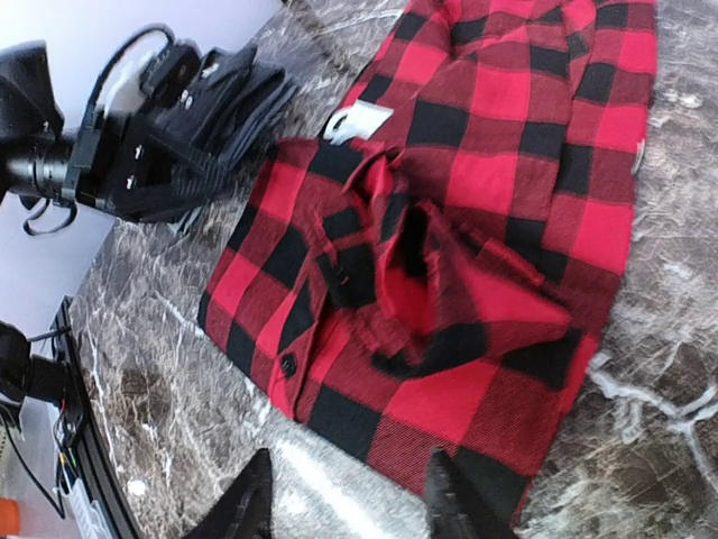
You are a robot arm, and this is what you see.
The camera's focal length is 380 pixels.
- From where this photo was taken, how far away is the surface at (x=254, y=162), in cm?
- It's roughly 38.8 centimeters from the lens.
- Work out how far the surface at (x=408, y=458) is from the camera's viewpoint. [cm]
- The surface at (x=408, y=458) sits about 17.0 centimeters away.
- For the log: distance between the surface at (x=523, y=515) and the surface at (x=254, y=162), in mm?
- My estimate is 383 millimeters.
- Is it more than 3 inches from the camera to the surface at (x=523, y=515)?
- yes
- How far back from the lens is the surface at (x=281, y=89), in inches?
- The camera is 15.7 inches from the surface at (x=281, y=89).
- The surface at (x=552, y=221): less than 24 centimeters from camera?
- yes
